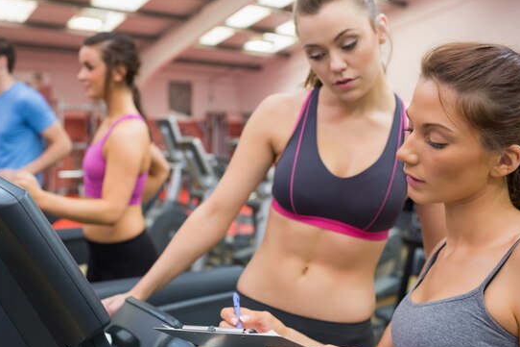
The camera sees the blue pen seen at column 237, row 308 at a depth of 4.7ft.
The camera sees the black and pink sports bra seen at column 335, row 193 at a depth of 5.6ft.
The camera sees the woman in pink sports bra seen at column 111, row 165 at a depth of 7.5ft.
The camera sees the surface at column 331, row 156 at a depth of 5.7ft.
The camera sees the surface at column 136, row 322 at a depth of 4.9ft.
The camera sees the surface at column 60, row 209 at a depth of 6.8ft.
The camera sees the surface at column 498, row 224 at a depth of 4.7ft.
